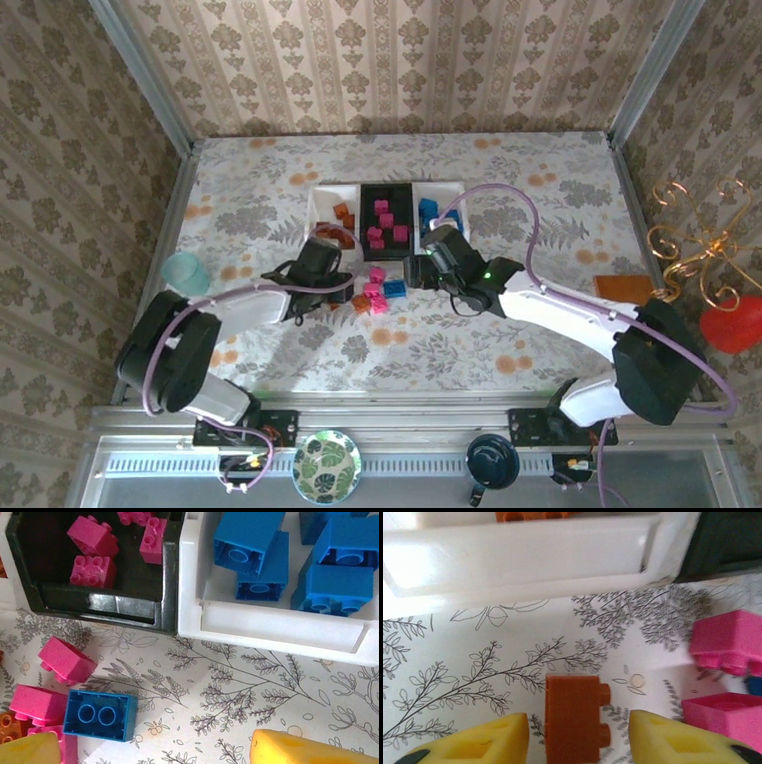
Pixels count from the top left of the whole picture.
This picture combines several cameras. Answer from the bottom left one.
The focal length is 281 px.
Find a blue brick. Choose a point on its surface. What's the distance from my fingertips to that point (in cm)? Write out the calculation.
Where the fingertips would meet: at (155, 745), depth: about 9.3 cm
Blue brick: at (100, 715), depth: about 19.8 cm
Ahead = object depth - fingertip depth = 19.8 - 9.3 = 10.5 cm
Right of the fingertips: about -3.8 cm
Down from the fingertips: about 1.8 cm
Total distance = sqrt(ahead^2 + right^2 + down^2) = sqrt(10.5^2 + (-3.8)^2 + 1.8^2) = 11.3 cm
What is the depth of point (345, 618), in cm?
15.5
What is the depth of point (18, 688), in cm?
20.8
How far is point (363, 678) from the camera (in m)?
0.185
